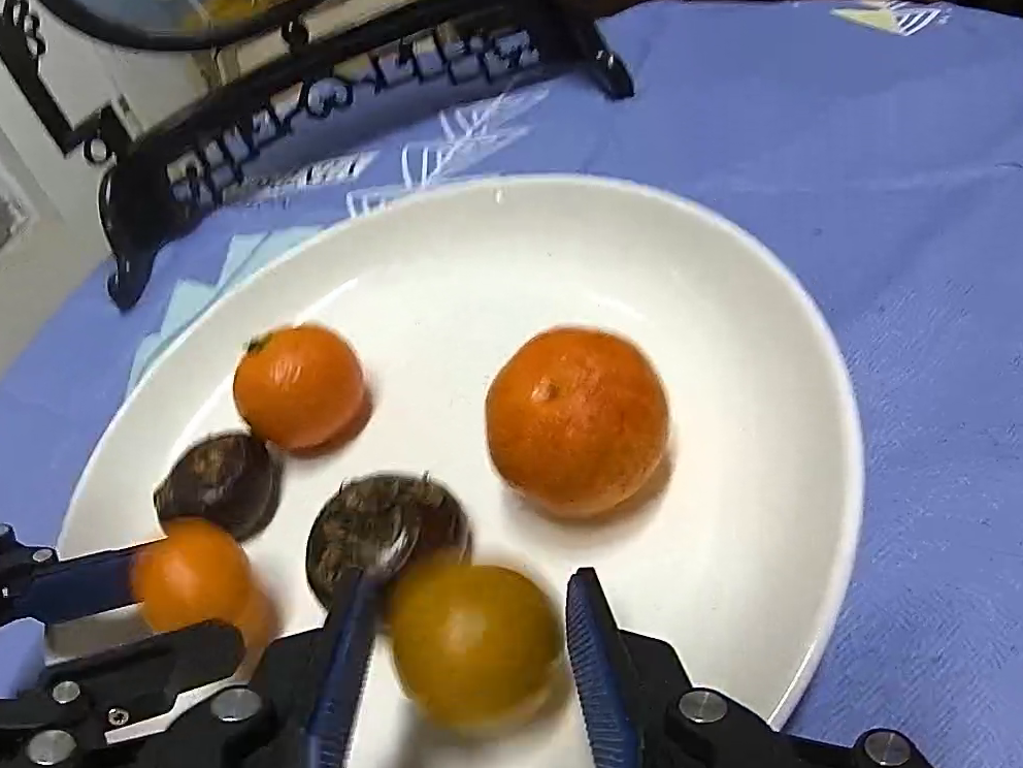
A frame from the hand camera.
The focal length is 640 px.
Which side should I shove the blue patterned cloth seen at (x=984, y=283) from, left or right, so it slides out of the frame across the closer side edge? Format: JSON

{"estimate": "left"}

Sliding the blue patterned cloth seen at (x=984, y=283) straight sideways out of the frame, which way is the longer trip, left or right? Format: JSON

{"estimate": "left"}

